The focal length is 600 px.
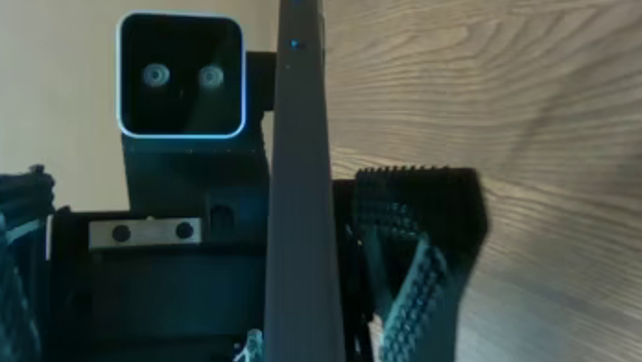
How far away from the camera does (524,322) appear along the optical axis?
1.488 feet

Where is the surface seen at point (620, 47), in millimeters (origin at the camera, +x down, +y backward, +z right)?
(-82, -363, 184)

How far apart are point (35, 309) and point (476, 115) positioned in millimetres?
406

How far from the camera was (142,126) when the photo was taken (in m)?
0.193

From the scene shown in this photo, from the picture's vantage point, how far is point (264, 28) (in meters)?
0.959

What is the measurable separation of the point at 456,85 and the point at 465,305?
189mm

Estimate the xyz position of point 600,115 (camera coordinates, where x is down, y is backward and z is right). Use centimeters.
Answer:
(-4.2, -37.9, 17.8)

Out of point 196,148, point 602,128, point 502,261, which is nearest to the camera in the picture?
point 196,148

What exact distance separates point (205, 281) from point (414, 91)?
1.373ft

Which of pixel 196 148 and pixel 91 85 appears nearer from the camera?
pixel 196 148

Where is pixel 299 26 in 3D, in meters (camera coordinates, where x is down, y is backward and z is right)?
(-0.031, -0.120, -0.004)

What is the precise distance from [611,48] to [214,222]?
295mm

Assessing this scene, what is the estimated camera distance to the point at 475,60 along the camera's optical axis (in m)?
0.485

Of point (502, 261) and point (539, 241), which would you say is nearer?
point (539, 241)

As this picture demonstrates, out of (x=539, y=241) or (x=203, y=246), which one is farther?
(x=539, y=241)

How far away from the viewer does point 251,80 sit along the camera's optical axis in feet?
0.682

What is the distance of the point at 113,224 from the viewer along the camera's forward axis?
0.618 ft

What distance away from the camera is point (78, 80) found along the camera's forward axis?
869mm

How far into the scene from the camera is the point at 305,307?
73 millimetres

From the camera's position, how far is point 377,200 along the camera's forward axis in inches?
6.85

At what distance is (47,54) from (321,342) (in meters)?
0.894

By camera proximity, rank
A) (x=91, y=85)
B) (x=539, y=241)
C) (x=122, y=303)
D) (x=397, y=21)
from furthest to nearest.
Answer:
1. (x=91, y=85)
2. (x=397, y=21)
3. (x=539, y=241)
4. (x=122, y=303)

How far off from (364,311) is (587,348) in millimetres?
269
